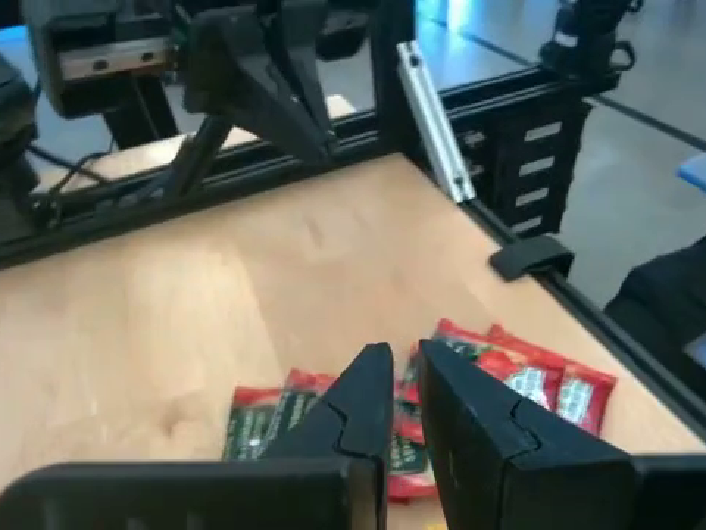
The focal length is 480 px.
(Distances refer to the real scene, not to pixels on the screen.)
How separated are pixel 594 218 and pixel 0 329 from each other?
1.65m

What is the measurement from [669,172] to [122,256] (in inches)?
76.20

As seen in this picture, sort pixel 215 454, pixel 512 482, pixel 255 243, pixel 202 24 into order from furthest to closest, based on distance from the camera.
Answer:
pixel 255 243 → pixel 215 454 → pixel 202 24 → pixel 512 482

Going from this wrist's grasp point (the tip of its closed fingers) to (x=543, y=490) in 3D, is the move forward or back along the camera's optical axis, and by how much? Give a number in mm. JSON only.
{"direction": "back", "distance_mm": 60}

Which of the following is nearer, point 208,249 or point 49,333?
point 49,333

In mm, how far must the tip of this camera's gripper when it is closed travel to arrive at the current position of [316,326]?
221

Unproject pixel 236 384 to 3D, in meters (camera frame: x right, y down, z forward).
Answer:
(-0.073, 0.075, 0.296)

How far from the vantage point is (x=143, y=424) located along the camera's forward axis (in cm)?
28.3

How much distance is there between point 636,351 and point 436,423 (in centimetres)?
25.0

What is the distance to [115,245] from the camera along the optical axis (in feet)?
1.41

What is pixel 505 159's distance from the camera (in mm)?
536

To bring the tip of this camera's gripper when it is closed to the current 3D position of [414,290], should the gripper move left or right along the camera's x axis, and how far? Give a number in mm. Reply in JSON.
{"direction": "right", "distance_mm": 33}

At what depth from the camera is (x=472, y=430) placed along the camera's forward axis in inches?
2.72

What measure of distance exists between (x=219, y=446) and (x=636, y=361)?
0.25 metres

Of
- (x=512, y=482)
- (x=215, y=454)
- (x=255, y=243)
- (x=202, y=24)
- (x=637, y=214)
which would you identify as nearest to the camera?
(x=512, y=482)

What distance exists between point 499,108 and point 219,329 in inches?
14.25

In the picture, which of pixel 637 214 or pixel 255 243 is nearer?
pixel 255 243

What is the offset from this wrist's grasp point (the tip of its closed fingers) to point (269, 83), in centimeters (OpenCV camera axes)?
(-4.9, -10.3, 10.9)

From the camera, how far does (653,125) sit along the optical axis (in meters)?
2.01

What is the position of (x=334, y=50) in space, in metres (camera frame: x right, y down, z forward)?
(-0.011, -0.133, 0.296)

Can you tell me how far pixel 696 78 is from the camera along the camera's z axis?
2269mm

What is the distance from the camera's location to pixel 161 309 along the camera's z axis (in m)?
0.36

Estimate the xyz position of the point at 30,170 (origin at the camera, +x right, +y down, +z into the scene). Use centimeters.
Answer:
(-27.6, -8.1, 40.5)

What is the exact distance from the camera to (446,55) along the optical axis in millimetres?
2510

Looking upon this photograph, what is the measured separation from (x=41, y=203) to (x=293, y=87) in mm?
319

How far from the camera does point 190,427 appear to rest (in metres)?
0.28

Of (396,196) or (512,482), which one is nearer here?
(512,482)
